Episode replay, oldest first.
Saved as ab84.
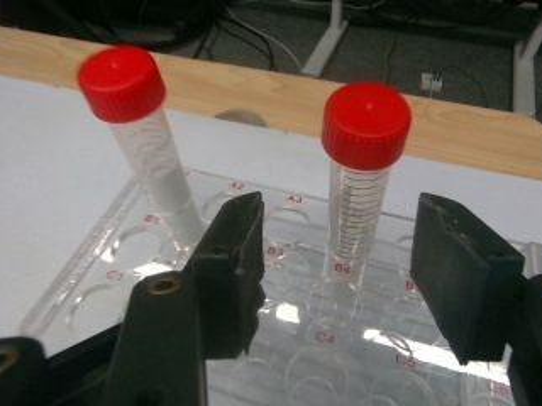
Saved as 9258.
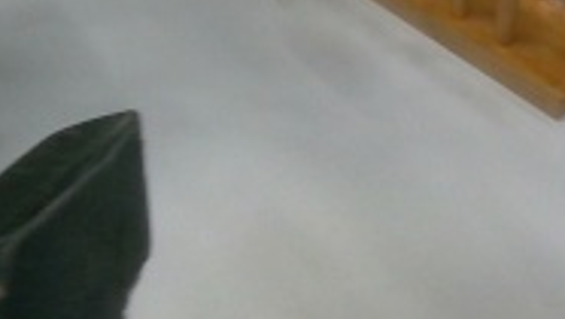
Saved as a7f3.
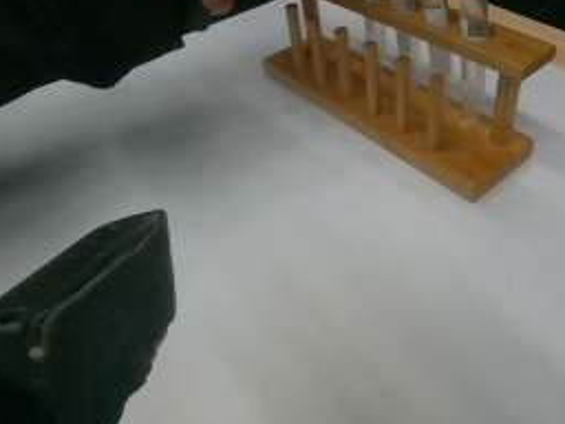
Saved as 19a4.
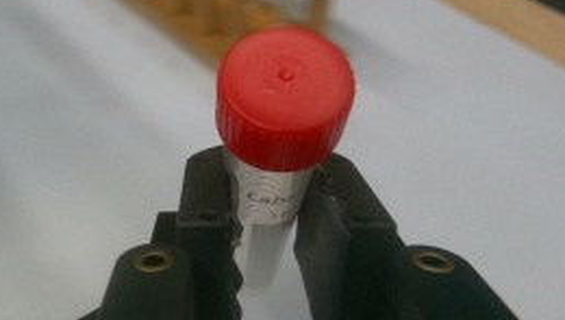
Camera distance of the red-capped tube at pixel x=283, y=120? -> 6 cm
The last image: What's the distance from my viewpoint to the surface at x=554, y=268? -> 25 cm
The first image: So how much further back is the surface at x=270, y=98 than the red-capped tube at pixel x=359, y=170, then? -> 24 cm
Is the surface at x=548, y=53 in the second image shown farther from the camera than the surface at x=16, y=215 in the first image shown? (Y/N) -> Y
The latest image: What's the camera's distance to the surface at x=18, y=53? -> 30 cm
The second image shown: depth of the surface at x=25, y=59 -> 37 cm
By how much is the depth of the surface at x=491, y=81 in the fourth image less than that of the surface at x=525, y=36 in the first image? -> 111 cm
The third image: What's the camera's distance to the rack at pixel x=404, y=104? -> 32 cm
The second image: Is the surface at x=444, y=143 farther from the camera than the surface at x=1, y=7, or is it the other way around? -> the surface at x=1, y=7
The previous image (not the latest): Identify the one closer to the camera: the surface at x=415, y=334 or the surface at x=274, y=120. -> the surface at x=415, y=334
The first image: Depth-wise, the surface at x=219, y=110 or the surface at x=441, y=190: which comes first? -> the surface at x=441, y=190
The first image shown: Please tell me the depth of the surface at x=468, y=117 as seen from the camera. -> 29 cm
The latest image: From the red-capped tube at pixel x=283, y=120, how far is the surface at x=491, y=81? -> 30 cm
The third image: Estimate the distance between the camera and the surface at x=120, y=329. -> 8 cm
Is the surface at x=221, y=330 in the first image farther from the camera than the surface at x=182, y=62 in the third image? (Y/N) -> N
